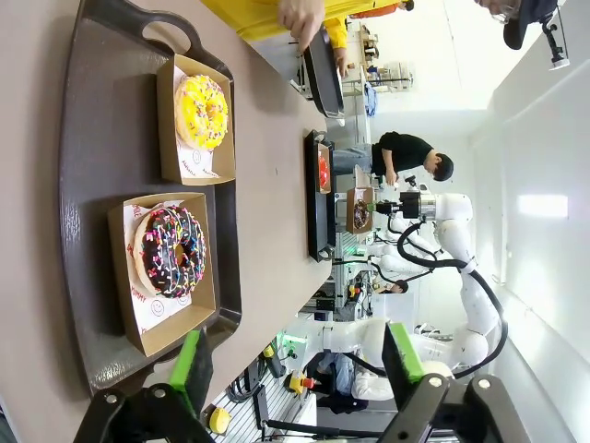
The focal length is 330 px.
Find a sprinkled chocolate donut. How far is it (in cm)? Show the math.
Pixel: (171, 269)
Opposite edges: (160, 208), (179, 296)
Span in the image = √((179 - 160)² + (296 - 208)²) = 90 px
True span ≈ 8.8 cm
Depth = focal length · true span / span in the image = 330 · 8.8 / 90 = 32.3 cm
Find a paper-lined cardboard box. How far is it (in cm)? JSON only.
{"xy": [159, 320], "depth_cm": 32.8}
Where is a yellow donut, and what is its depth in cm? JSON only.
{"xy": [201, 105], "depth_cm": 35.6}
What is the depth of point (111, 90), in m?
0.270
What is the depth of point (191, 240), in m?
0.338
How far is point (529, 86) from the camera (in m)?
2.583
